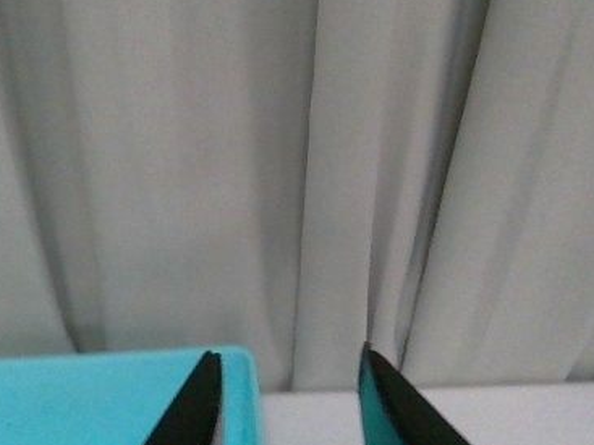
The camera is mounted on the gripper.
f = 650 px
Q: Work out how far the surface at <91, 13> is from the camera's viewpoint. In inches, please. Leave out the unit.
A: 13.3
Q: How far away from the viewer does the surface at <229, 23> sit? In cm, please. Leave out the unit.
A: 35.5
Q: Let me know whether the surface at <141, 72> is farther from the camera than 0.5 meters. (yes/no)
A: No
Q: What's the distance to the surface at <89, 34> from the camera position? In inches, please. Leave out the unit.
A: 13.6
